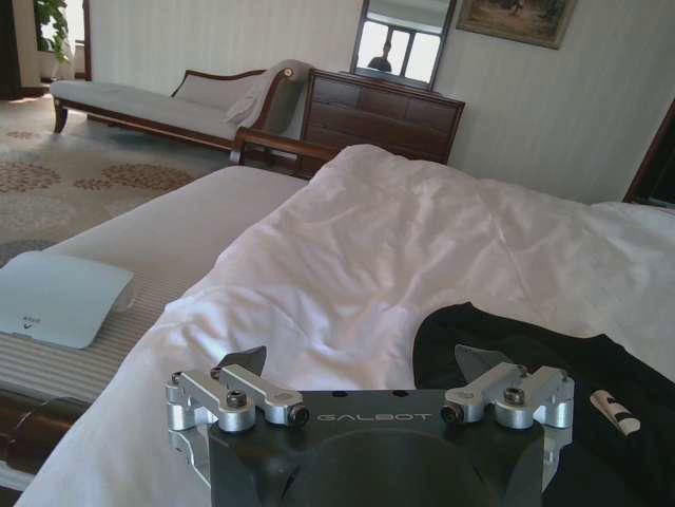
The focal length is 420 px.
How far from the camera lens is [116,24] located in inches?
140.73

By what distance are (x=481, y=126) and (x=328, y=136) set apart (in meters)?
1.279

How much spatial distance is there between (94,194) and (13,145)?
1034mm

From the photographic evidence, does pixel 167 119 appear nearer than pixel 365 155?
No

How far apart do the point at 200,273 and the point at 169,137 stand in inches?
107.37

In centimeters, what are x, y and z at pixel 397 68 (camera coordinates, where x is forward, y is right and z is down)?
(332.5, 46.4, -153.5)

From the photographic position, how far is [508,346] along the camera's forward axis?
47.1cm

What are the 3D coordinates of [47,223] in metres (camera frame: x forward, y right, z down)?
(1.937, -1.369, -0.170)

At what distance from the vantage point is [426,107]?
2.995m

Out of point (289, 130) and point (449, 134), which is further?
point (289, 130)

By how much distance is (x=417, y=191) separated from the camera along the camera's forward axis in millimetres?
1212

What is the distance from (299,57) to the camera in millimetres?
3436

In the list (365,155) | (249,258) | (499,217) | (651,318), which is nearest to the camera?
(249,258)

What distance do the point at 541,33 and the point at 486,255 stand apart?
3096 millimetres

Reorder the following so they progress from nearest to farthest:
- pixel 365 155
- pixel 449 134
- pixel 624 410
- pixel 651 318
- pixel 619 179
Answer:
pixel 624 410
pixel 651 318
pixel 365 155
pixel 449 134
pixel 619 179

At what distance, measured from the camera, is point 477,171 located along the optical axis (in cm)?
353.3

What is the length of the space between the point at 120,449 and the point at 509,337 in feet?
1.367

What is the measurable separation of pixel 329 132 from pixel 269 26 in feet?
3.556

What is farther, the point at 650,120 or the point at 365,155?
the point at 650,120

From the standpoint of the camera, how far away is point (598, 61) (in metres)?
3.102

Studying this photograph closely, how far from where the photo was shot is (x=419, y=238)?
0.828 metres

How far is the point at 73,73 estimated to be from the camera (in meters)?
4.026

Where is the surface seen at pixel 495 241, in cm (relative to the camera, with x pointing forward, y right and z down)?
(88.6, 33.3, -3.9)
